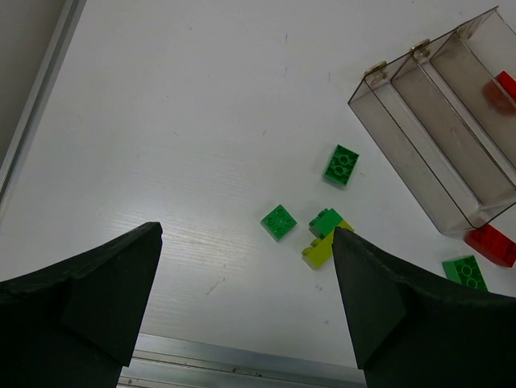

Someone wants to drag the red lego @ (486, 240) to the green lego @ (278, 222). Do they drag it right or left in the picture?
left
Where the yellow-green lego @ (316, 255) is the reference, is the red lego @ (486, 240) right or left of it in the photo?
right
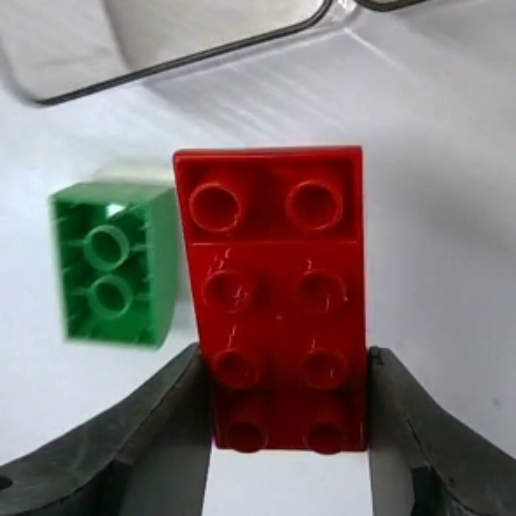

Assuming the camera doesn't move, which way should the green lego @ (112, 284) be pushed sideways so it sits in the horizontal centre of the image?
right
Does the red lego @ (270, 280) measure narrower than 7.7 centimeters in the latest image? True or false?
true
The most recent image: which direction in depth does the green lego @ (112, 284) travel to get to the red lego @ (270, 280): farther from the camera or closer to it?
closer
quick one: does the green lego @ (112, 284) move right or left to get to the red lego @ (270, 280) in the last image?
right
